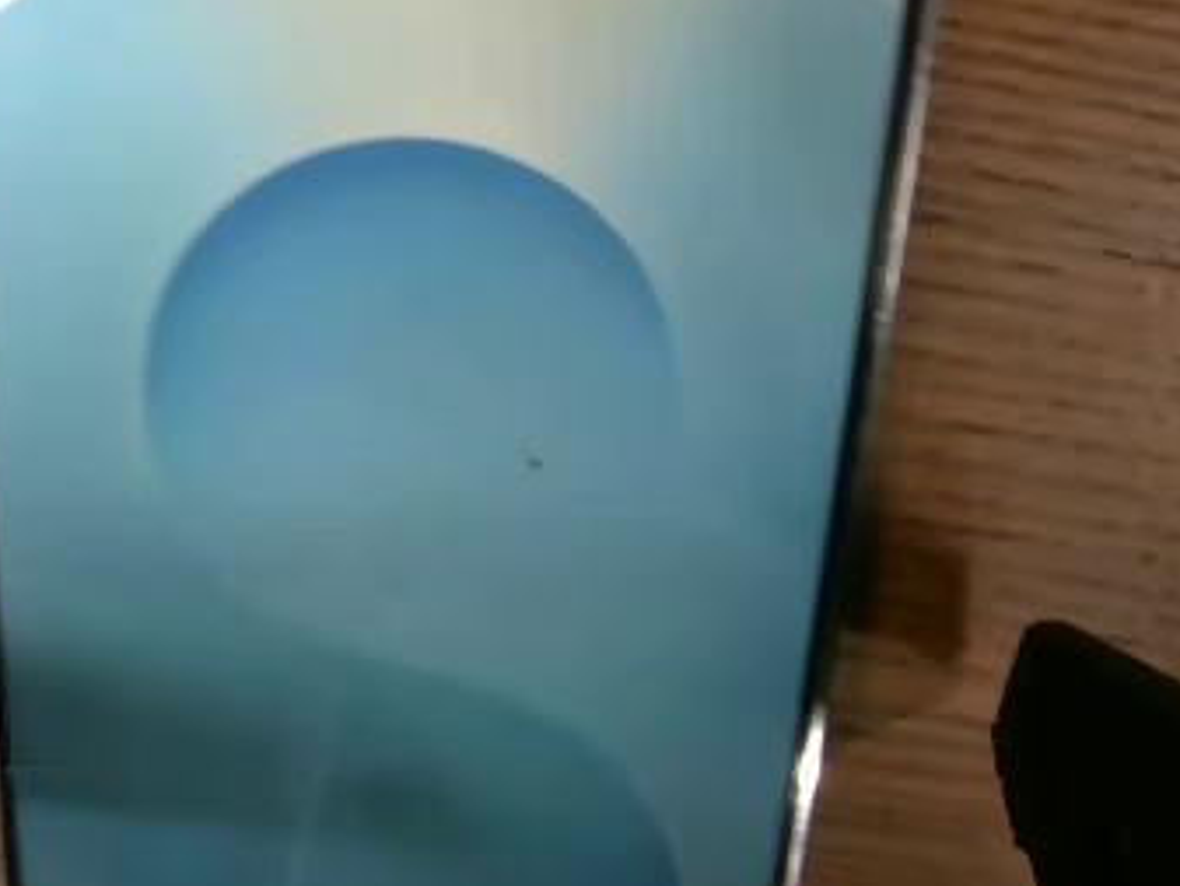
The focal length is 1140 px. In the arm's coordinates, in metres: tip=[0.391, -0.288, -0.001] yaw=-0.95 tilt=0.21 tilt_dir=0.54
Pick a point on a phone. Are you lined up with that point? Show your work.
Phone: at (428, 351)
Going straight down, the gripper lands at: (449, 679)
Offset right in the image ≈ -0.003 m
Offset up in the image ≈ 0.029 m
Image right, in the arm's axes = (cos(yaw), sin(yaw)) = (cos(-0.95), sin(-0.95)) = (0.582, -0.813)
Image up, in the arm's axes = (-sin(yaw), cos(yaw)) = (0.813, 0.582)
Move = offset right × image right + offset up × image up = -0.003 × (0.582, -0.813) + 0.029 × (0.813, 0.582) = (0.022, 0.019) m
New position = tip + move = (0.391, -0.288) + (0.022, 0.019) = (0.413, -0.269) m
Length of the move = √(0.022² + 0.019²) = 0.029 m
Lined up (within 0.02 m)? 0.029 ≥ 0.02, so no
